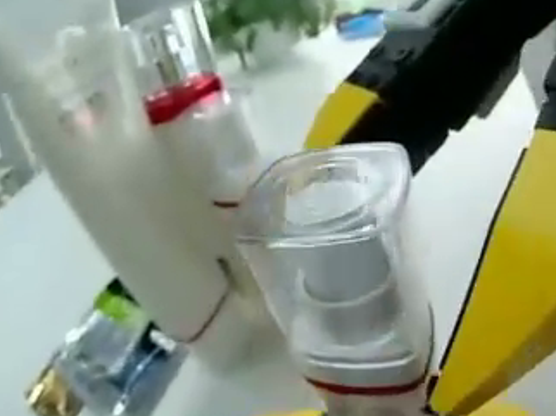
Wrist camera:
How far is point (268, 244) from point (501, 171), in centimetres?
Roughly 25.6 centimetres
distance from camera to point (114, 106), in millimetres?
Roughly 130 millimetres
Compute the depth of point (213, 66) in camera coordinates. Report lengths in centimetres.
Roughly 17.0 centimetres
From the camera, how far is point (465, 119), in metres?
Roughly 0.088 metres
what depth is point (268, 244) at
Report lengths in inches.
Roughly 2.5 inches
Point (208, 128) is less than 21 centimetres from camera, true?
Yes
